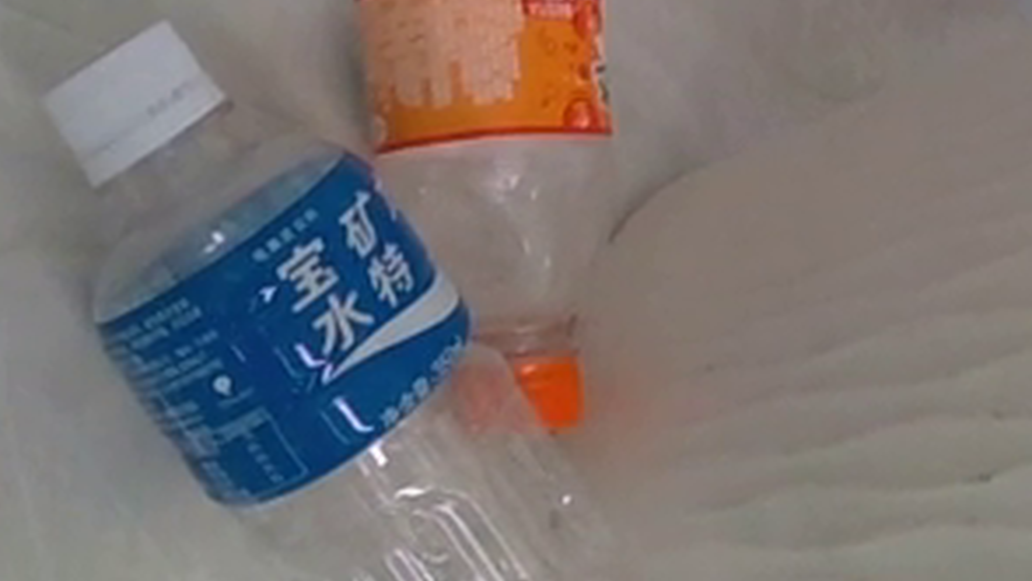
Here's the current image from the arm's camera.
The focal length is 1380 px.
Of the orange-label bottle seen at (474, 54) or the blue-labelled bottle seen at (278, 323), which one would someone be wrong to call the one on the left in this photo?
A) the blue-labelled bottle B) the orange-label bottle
B)
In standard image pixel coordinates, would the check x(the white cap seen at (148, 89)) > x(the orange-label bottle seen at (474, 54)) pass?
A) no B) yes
A)
